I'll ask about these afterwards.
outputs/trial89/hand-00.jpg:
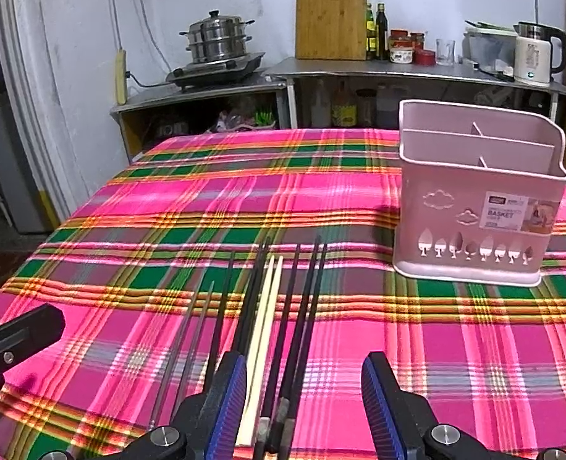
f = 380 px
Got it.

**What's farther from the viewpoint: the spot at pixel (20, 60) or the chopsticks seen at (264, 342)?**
the spot at pixel (20, 60)

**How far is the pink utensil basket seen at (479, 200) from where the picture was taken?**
~27.8cm

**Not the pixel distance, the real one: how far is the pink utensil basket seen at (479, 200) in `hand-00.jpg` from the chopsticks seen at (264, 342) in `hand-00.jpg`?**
~20.7cm

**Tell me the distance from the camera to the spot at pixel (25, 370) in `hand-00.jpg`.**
~27.8cm

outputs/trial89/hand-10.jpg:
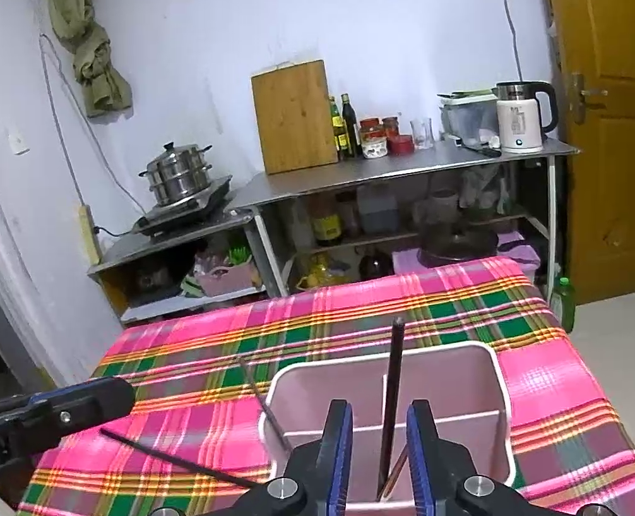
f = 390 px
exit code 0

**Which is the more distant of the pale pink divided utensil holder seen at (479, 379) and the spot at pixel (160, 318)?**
the spot at pixel (160, 318)

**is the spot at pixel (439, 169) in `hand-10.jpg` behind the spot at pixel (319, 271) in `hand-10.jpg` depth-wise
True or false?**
false

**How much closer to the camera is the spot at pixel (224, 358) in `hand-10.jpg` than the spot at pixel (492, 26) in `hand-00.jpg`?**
68.1cm

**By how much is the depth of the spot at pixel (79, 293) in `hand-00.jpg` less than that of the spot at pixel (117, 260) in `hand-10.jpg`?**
100.2cm

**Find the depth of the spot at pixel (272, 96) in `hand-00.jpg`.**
~139.4cm

